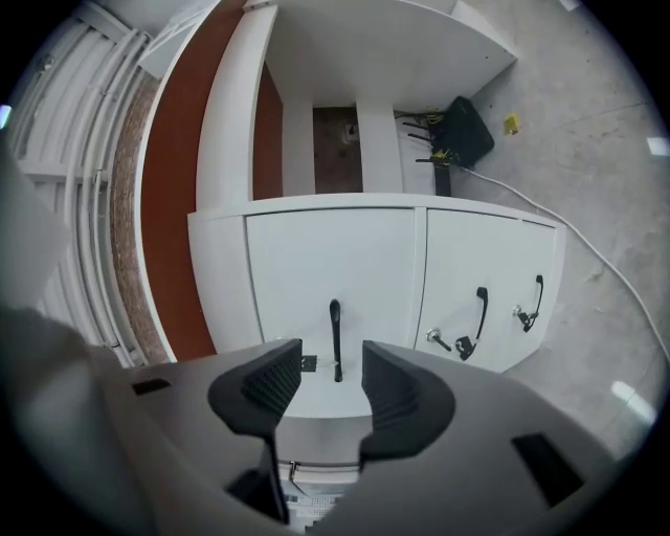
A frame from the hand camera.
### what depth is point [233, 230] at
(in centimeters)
Approximately 14.5 centimeters.

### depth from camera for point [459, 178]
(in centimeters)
Approximately 52.2 centimeters.

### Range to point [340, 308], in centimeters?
Around 15.9 centimeters.

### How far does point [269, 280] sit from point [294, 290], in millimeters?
It comes to 28 millimeters.

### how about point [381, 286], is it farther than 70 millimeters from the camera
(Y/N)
Y

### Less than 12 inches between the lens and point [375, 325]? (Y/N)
Y

